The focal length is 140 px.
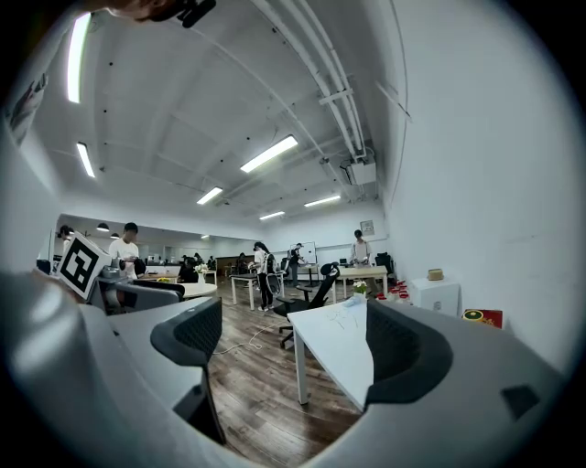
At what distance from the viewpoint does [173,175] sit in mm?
3432

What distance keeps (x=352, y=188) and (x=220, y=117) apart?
4.551 meters

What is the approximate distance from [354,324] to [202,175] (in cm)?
499.9

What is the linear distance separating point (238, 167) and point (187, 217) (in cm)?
286.1

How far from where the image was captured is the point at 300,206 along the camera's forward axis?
6.061 m

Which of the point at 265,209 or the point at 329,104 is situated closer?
the point at 329,104

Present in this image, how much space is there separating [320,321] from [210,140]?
12.774 ft

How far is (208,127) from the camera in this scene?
2.286 m

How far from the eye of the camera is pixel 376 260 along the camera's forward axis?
4.586 metres

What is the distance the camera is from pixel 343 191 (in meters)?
4.994

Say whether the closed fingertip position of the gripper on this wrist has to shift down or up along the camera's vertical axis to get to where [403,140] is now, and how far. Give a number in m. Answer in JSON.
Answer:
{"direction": "up", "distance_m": 1.079}

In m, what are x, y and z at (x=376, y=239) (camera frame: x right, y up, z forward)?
(3.421, -0.352, 5.019)

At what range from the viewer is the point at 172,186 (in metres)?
3.878

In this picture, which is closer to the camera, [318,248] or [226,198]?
[226,198]

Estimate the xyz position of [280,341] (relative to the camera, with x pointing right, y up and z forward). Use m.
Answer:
(-0.152, -1.567, 1.650)

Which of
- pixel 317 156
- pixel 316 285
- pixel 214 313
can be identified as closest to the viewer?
pixel 214 313

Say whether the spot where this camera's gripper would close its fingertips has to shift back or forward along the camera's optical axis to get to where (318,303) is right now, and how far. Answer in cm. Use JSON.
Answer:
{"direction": "forward", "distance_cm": 140.2}

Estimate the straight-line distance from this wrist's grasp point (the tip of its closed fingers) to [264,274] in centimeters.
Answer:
294.0

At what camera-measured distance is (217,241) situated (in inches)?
234.75

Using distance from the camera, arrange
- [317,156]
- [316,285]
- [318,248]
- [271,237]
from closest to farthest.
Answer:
[317,156] < [316,285] < [318,248] < [271,237]

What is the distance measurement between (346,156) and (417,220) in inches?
99.13

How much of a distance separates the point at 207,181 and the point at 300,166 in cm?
316.2

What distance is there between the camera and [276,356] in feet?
4.378

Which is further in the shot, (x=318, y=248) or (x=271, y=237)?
(x=271, y=237)

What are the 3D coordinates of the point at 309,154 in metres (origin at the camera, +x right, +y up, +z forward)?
(0.486, 2.030, 3.330)

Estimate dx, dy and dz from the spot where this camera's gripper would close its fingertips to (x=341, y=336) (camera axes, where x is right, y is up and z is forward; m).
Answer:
(0.223, -0.409, 0.390)

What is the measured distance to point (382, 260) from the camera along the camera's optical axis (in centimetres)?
441.9
